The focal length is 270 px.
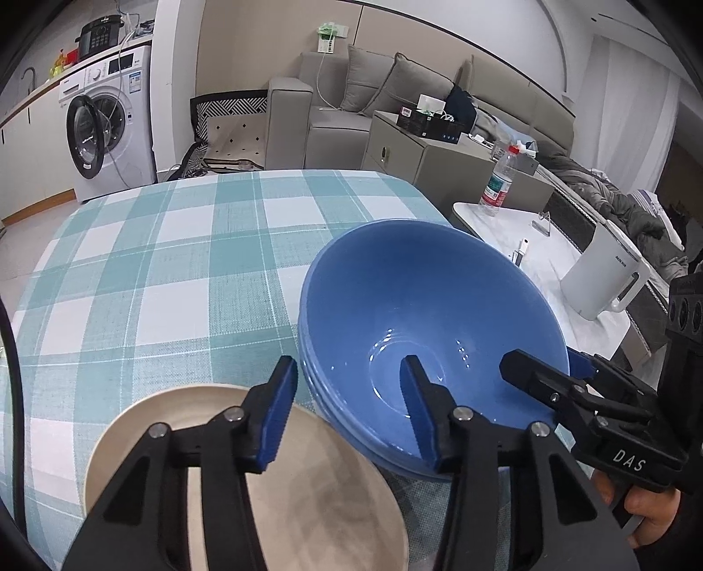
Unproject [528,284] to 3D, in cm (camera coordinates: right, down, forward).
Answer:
(13.3, -0.5, 16.8)

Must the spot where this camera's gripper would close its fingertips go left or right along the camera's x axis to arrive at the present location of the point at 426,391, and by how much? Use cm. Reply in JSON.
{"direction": "right", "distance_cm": 2.9}

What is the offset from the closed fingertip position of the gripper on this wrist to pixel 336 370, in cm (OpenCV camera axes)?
(-0.7, 1.2, 2.4)

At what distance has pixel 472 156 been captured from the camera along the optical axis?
68.0 centimetres

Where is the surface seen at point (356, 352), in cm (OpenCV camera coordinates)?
(0.5, 4.2, 18.0)

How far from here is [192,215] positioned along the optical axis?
1.049 feet

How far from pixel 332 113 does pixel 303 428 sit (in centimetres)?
157.4

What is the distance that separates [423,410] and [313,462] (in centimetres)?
10.0

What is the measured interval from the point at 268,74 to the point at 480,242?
1910 millimetres

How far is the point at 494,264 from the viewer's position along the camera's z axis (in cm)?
18.5

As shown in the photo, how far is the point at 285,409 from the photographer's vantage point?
97 mm

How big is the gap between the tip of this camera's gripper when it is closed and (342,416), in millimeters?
36

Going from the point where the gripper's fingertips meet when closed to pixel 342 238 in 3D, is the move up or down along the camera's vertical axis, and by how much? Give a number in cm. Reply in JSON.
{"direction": "up", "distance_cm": 6.7}

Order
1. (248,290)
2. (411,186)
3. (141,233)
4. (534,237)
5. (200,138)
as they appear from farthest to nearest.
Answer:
(200,138)
(534,237)
(411,186)
(141,233)
(248,290)

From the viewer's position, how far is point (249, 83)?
4.311 feet

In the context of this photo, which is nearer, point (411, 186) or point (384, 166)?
point (411, 186)

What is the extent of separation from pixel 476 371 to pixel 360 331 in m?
0.095

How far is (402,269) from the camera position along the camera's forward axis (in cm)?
20.1

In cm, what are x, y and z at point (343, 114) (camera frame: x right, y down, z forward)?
(-3.4, -101.3, 130.1)

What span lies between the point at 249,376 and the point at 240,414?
13.1 centimetres

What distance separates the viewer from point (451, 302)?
20.8 centimetres

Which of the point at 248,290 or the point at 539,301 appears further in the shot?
the point at 248,290

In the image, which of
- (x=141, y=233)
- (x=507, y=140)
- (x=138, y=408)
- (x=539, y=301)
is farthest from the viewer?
(x=507, y=140)

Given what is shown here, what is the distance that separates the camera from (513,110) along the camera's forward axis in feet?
5.592

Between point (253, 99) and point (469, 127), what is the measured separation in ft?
4.579

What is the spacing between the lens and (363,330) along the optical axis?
190 mm

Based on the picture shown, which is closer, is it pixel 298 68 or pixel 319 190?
pixel 319 190
